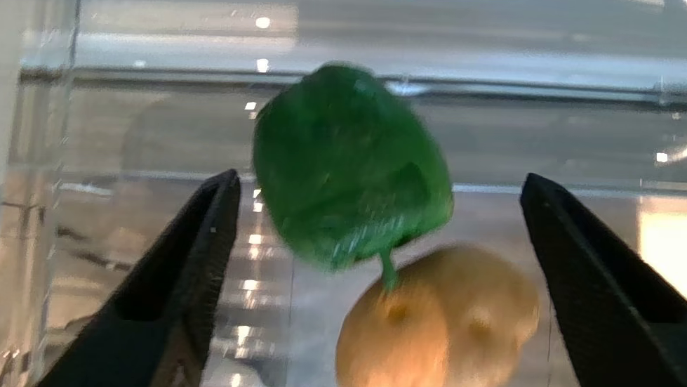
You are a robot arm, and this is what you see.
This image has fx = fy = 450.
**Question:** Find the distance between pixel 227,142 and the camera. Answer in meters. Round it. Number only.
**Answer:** 0.31

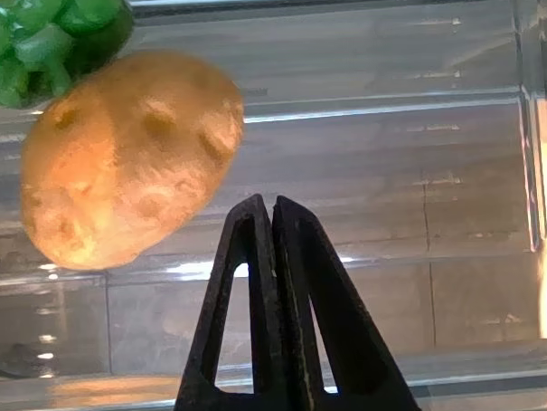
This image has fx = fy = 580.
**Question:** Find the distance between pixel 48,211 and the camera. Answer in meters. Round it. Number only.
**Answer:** 0.18

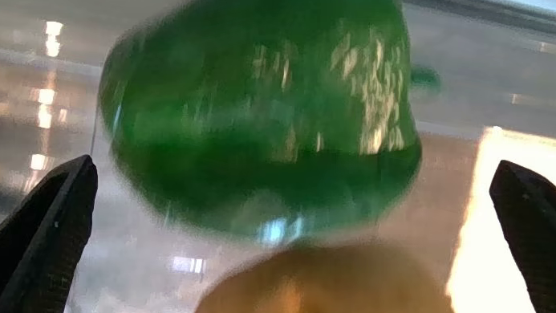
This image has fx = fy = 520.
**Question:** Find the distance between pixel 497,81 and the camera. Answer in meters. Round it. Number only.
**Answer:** 0.29

